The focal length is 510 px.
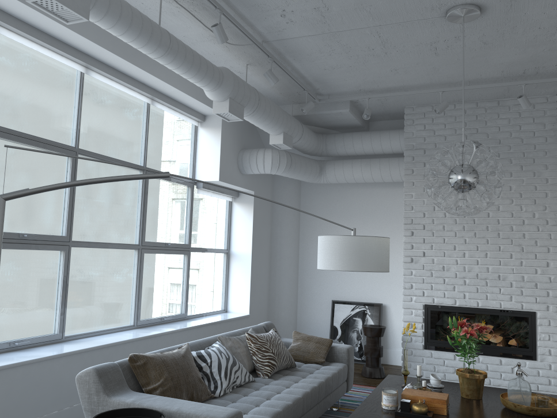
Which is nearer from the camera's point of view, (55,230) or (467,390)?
(467,390)

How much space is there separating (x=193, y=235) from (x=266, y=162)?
110ft

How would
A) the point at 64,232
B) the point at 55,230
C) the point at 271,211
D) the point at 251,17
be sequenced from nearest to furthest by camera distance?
the point at 251,17 → the point at 271,211 → the point at 64,232 → the point at 55,230

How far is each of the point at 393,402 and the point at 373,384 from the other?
241cm

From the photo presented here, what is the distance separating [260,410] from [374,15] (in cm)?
298

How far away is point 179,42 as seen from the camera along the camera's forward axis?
3787mm

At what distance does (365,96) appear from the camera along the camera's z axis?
18.9 ft

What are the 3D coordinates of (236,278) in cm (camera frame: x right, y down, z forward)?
(-54, 90, 660)

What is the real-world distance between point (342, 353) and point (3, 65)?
61.0 ft

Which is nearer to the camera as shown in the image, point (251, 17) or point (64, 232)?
point (251, 17)

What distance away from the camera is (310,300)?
23.3 ft

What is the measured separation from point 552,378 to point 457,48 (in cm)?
356

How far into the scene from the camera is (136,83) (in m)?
4.77

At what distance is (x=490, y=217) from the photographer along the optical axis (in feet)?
19.0

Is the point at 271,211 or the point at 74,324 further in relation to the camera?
the point at 74,324

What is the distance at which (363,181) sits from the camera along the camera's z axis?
6.62 metres

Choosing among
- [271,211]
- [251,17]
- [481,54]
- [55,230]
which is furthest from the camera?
[55,230]

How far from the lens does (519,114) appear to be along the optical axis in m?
5.77

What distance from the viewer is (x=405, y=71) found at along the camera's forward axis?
5.12 m

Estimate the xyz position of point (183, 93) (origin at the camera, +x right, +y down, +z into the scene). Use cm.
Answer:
(-96, -116, 513)

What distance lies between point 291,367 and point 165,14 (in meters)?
3.07

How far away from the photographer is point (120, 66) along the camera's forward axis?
4437 mm

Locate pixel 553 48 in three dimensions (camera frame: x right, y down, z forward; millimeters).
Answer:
(2394, -1401, 4462)
